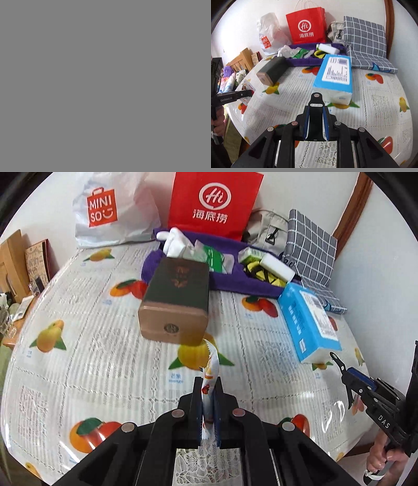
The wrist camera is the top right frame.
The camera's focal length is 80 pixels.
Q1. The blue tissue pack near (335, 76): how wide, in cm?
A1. I'd say 8.7 centimeters.

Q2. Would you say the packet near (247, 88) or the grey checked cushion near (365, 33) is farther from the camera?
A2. the grey checked cushion

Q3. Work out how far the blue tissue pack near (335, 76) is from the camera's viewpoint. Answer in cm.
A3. Its depth is about 18.4 centimeters.

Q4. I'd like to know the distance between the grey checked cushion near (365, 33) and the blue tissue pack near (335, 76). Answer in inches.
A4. Roughly 13.8 inches in a straight line.

